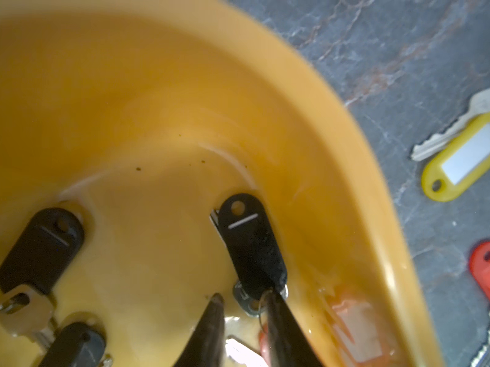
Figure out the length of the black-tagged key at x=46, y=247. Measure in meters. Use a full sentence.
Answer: The span of the black-tagged key at x=46, y=247 along its longest direction is 0.038 m.
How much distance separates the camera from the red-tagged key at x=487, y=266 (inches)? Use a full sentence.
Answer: Seen from the camera, the red-tagged key at x=487, y=266 lies at a depth of 4.2 in.
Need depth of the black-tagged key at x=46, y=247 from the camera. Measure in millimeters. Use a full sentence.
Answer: The black-tagged key at x=46, y=247 lies at roughly 90 mm from the camera.
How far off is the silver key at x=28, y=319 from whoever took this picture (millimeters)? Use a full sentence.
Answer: In this image, the depth of the silver key at x=28, y=319 is roughly 94 mm.
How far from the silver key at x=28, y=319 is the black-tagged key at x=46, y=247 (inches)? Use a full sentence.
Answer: The segment joining the black-tagged key at x=46, y=247 and the silver key at x=28, y=319 has a length of 1.4 in.
